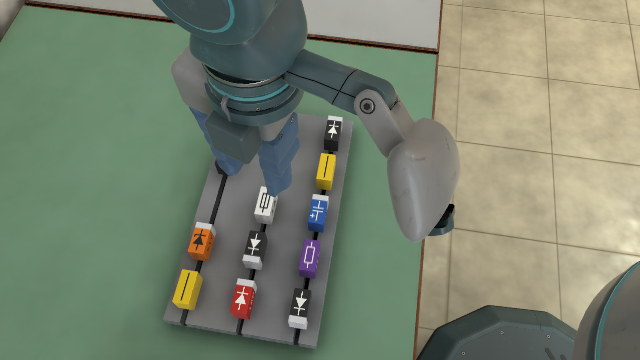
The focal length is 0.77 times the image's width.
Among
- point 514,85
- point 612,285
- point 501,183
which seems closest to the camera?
point 612,285

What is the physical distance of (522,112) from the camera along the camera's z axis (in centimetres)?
163.3

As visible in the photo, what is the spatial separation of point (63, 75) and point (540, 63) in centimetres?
153.6

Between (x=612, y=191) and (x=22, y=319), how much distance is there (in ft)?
5.032

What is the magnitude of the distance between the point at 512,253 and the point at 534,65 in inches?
27.91

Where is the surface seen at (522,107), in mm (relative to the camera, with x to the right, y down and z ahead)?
(666, -238, 1642)

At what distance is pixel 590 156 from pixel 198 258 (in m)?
1.400

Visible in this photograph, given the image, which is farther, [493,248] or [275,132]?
[493,248]

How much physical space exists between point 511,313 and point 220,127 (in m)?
1.032

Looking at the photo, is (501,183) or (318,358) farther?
(501,183)

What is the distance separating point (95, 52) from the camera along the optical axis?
0.744m

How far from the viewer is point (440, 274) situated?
1382 mm

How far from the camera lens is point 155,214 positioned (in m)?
0.619

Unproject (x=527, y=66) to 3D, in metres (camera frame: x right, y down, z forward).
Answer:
(0.716, -0.392, 1.722)

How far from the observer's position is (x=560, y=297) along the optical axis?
4.423 feet

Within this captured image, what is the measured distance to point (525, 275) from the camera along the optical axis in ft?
4.520

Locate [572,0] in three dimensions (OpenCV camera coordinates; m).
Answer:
(0.945, -0.672, 1.867)

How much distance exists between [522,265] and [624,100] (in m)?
0.717

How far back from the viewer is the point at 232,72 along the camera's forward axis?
296 mm

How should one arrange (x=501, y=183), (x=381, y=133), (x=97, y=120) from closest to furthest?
1. (x=381, y=133)
2. (x=97, y=120)
3. (x=501, y=183)

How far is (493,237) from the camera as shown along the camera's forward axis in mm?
1431

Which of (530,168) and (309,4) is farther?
(530,168)

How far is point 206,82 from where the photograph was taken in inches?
13.55
